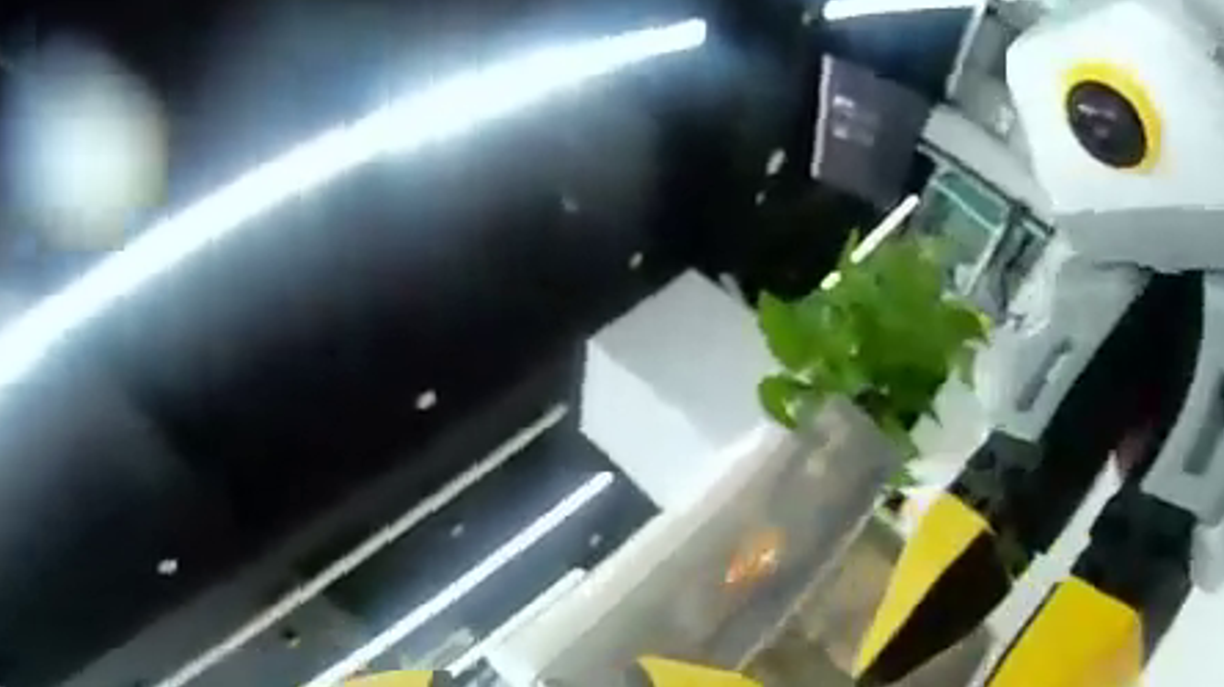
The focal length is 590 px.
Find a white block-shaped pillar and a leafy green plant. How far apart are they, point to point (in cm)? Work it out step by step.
White block-shaped pillar: pixel (676, 368), depth ~ 344.3 cm
Leafy green plant: pixel (872, 340), depth ~ 52.5 cm
Gap across the image ~ 52.3 cm
Depth gap = 344.3 - 52.5 = 291.8 cm
Distance = sqrt(gap across the image**2 + depth gap**2) = sqrt(52.3**2 + 291.8**2) = 296.4 cm
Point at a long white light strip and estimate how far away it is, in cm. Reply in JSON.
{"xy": [591, 486], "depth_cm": 482.7}
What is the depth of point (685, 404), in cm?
329.4
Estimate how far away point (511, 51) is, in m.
2.228
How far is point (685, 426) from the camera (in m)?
3.235
